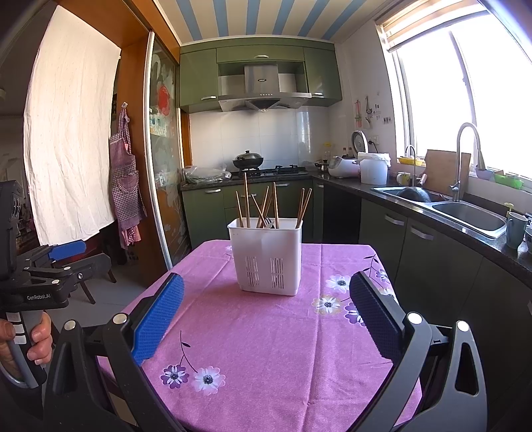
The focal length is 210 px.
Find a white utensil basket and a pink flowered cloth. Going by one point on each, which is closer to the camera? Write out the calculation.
White utensil basket: at (266, 255), depth: about 39.3 cm
Pink flowered cloth: at (239, 360), depth: about 26.3 cm
Compare the depths: 26.3 < 39.3
Closer to the camera: pink flowered cloth
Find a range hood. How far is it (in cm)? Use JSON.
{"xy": [263, 95], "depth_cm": 171.9}
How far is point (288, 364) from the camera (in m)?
0.252
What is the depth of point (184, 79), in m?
1.638
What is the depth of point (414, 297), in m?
0.640
